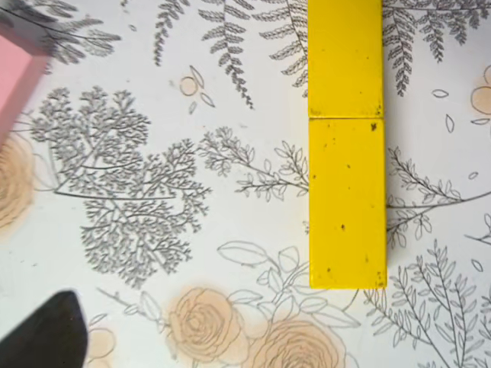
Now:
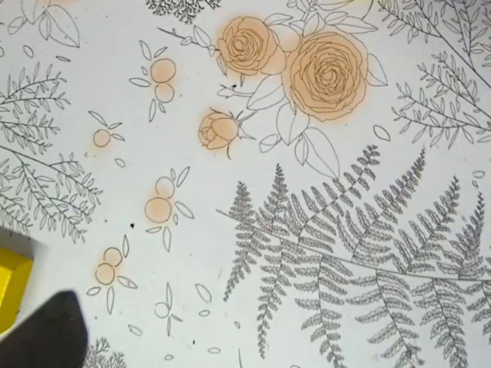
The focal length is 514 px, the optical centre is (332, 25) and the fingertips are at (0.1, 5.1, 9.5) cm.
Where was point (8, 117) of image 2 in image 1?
out of view
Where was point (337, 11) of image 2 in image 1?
[315, 297]
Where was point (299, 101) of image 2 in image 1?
out of view
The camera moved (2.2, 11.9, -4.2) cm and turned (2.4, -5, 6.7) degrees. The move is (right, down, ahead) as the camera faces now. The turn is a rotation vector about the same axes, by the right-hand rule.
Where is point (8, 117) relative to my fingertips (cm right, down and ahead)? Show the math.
Match in image 1: out of view, so can't triangulate
Depth ≈ 26.0 cm
Right of the camera ≈ -16.5 cm
Down from the camera ≈ 4.4 cm
From the fingertips = (right, down, depth) - fingertips = (-16.5, 4.4, 26.0) - (0.1, 5.1, 9.5) = (-16.6, -0.7, 16.5) cm
Between the fingers? no
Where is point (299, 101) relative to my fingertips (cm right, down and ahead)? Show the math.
Match in image 1: out of view, so can't triangulate
Depth ≈ 24.5 cm
Right of the camera ≈ -1.6 cm
Down from the camera ≈ 3.4 cm
From the fingertips = (right, down, depth) - fingertips = (-1.6, 3.4, 24.5) - (0.1, 5.1, 9.5) = (-1.7, -1.7, 15.0) cm
Between the fingers? no
